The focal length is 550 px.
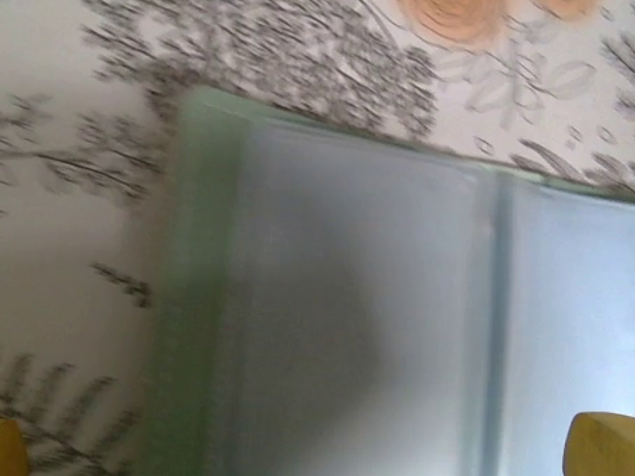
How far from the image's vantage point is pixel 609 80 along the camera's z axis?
16.8 centimetres

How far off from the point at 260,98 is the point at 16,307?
6.3 centimetres

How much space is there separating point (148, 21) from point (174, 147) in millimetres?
25

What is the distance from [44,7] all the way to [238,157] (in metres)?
0.05

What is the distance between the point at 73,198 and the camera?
0.10 m

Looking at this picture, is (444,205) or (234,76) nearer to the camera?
(234,76)

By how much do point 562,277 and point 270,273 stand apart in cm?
8.5

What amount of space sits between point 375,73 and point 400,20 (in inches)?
0.63

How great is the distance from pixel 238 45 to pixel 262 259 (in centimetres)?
4.6

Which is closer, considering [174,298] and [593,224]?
[174,298]

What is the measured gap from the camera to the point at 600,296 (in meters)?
0.16

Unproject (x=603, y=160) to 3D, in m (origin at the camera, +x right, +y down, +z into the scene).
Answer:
(0.084, -0.023, 0.165)

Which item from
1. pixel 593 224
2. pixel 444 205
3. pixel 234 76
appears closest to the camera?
pixel 234 76

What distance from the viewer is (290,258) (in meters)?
0.12

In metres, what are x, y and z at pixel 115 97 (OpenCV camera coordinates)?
(-0.039, -0.027, 0.103)

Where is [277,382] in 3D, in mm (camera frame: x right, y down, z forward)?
(-9, 31, 115)

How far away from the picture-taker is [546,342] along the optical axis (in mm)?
149

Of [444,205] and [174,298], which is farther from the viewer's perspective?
[444,205]

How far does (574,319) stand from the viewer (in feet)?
0.50

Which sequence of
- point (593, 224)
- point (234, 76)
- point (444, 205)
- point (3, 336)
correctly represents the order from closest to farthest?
point (3, 336) < point (234, 76) < point (444, 205) < point (593, 224)

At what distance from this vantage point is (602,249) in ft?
0.53

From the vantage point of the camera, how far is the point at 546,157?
6.08 inches

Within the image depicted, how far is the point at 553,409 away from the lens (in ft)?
0.49
